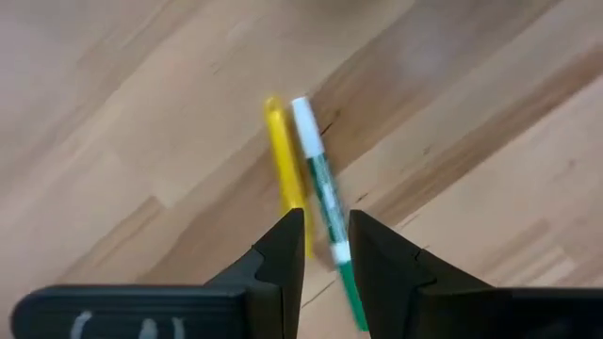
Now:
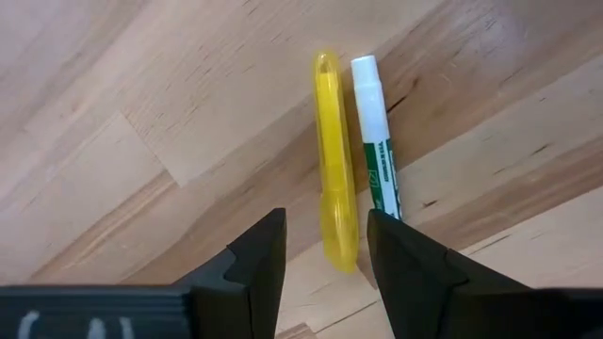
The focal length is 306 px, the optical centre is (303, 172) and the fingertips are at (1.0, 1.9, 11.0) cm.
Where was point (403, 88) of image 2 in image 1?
[330, 118]
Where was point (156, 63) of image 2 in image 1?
[143, 112]
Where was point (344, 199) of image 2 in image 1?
[299, 204]
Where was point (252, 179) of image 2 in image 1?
[224, 195]
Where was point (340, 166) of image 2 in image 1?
[293, 179]
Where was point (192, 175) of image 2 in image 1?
[177, 198]
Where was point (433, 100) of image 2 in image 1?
[352, 123]
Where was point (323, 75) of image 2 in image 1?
[272, 114]
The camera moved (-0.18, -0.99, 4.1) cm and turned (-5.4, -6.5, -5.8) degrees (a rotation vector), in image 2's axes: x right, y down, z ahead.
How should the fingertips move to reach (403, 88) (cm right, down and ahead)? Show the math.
Match in image 1: (330, 118)
Lens distortion: small
With the camera's turn undone = (330, 118) rotated by (5.4, 6.5, 5.8) degrees = (373, 91)
Parallax in x = 373 − 403 = -30 px
Pixels from centre = 373 − 303 = 70 px
Depth = (focal length × move right − pixels from centre × move ahead) / parallax = (306 × (-0.18) − 70 × 4.1) / (-30) = (-55.08 − 287) / (-30) = -342.08 / (-30) = 11.4 cm
Right of the camera = (x − centre x) × depth / focal length = (403 − 303) × 11.4 / 306 = 3.7 cm
Down from the camera = (y − centre y) × depth / focal length = (88 − 172) × 11.4 / 306 = -3.1 cm
Offset = (right, down, depth) − fingertips = (3.7, -3.1, 11.4) − (1.0, 1.9, 11.0) = (2.7, -5.0, 0.4) cm
Would closing now pinch that exact spot? no
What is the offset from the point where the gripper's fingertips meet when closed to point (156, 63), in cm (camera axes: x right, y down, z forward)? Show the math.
Match in image 1: (143, 112)
Lens distortion: small
With the camera's turn undone = (143, 112) rotated by (5.4, 6.5, 5.8) degrees = (190, 71)
Parallax in x = 190 − 156 = 34 px
Pixels from centre = 190 − 303 = -113 px
Depth = (focal length × move right − pixels from centre × move ahead) / parallax = (306 × (-0.18) − (-113) × 4.1) / 34 = (-55.08 − (-463.3)) / 34 = 408.22 / 34 = 12.0 cm
Right of the camera = (x − centre x) × depth / focal length = (156 − 303) × 12.0 / 306 = -5.8 cm
Down from the camera = (y − centre y) × depth / focal length = (63 − 172) × 12.0 / 306 = -4.3 cm
Offset = (right, down, depth) − fingertips = (-5.8, -4.3, 12.0) − (1.0, 1.9, 11.0) = (-6.8, -6.2, 1.0) cm
Would closing now pinch that exact spot? no
